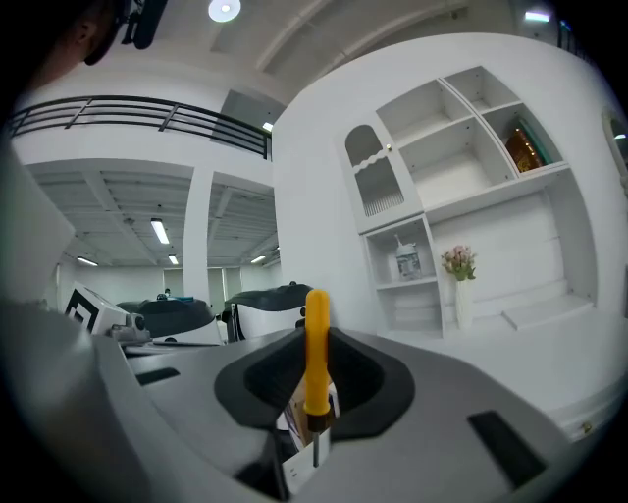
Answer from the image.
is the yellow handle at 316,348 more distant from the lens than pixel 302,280 No
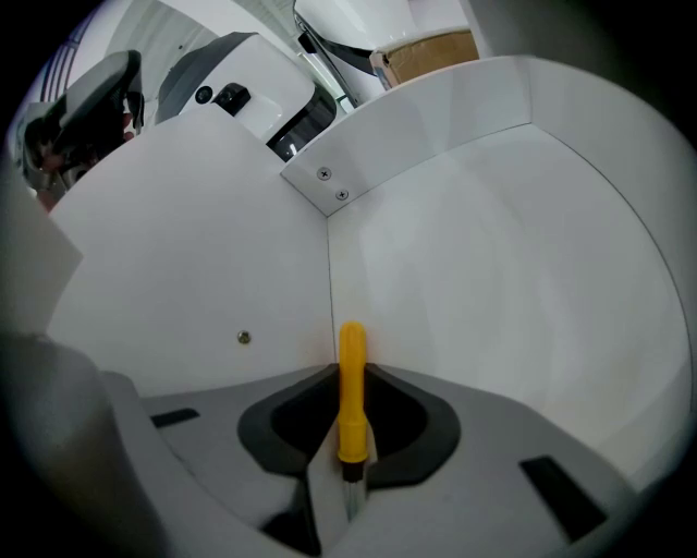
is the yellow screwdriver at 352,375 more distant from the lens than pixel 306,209 No
